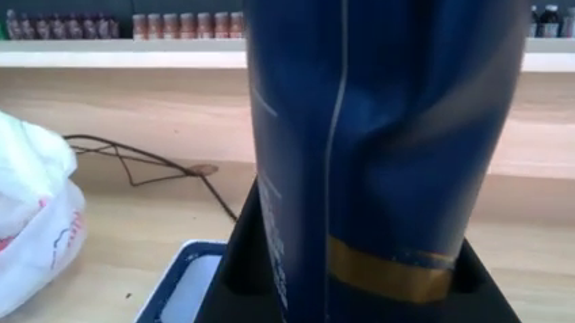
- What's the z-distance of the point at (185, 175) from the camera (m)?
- It's about 0.629 m away.
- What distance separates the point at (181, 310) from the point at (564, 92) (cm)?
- Approximately 48.9 cm.
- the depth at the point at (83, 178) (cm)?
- It's about 63.0 cm away.
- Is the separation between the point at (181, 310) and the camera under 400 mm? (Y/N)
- Y.
